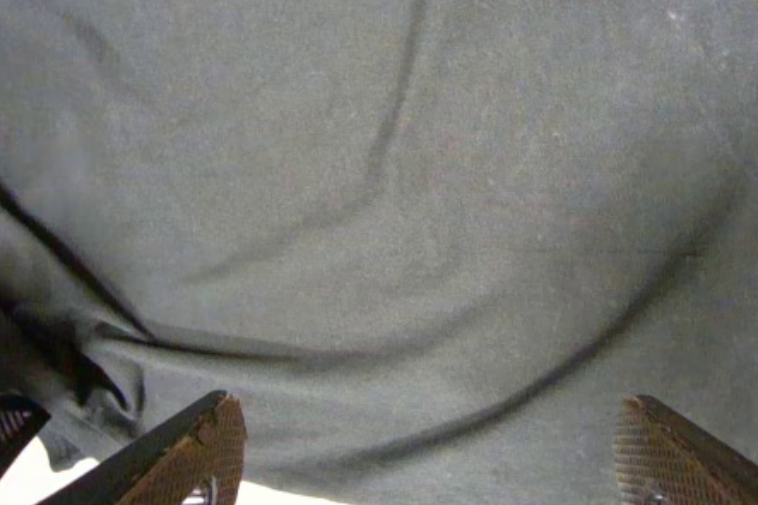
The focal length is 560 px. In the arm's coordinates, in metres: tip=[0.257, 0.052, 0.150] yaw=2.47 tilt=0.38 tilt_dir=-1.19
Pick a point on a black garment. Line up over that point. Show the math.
Black garment: at (408, 173)
Going straight down, the gripper lands at: (551, 216)
Error right in the picture ≈ -0.067 m
Error up in the picture ≈ 0.014 m
Picture right, in the arm's axes = (cos(yaw), sin(yaw)) = (cos(2.47), sin(2.47)) = (-0.783, 0.622)
Picture up, in the arm's axes = (-sin(yaw), cos(yaw)) = (-0.622, -0.783)
Move = error right · picture right + error up · picture up = -0.067 · (-0.783, 0.622) + 0.014 · (-0.622, -0.783) = (0.044, -0.053) m
Goal = tip + move = (0.257, 0.052) + (0.044, -0.053) = (0.301, -0.001) m
Length of the move = √(0.044² + (-0.053)²) = 0.069 m
Lined up before moving (within 0.02 m)? 0.069 ≥ 0.02, so no
